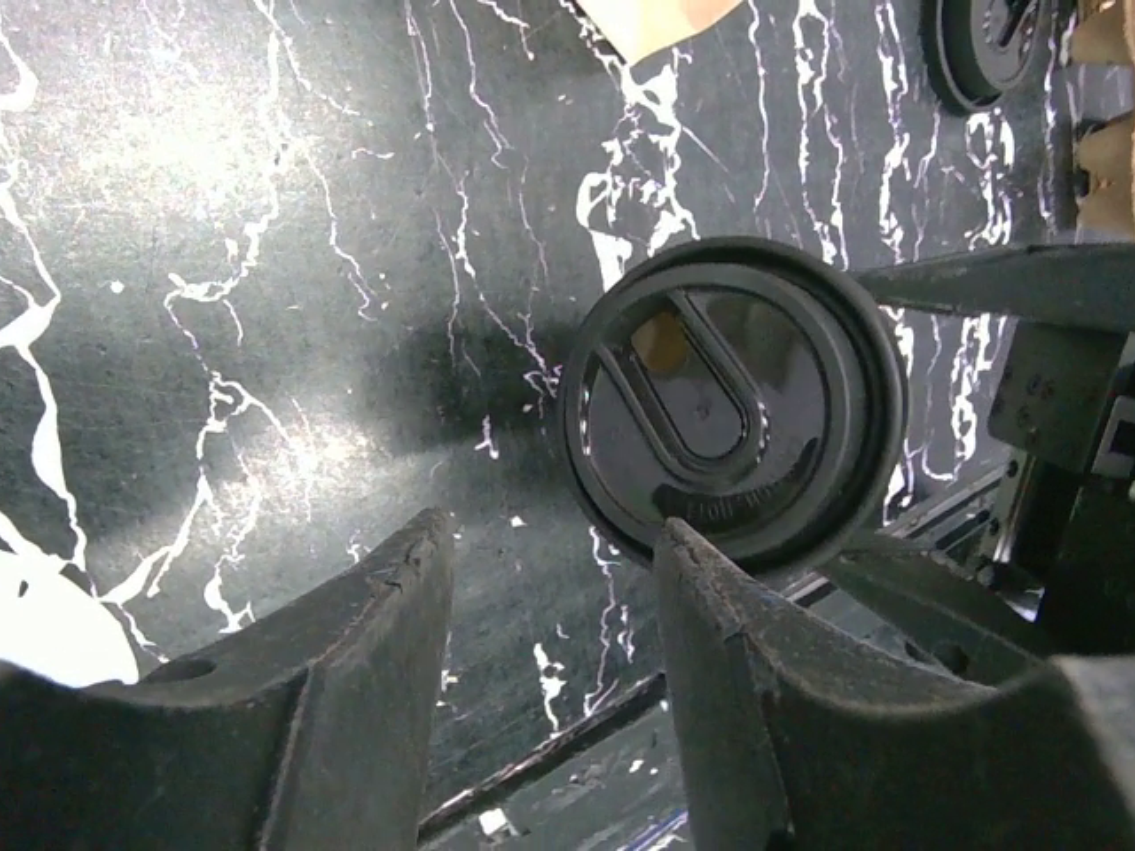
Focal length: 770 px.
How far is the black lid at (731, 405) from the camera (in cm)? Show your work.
True size ~ 8.1 cm
Endpoints: (561, 405), (903, 405)
Apparent size = 903 - 561 = 342 px
Distance from the camera = focal length * true size / apparent size = 770 * 8.1 / 342 = 18.2 cm
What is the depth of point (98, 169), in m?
0.196
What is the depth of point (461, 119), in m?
0.252
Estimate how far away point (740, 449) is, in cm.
17.7
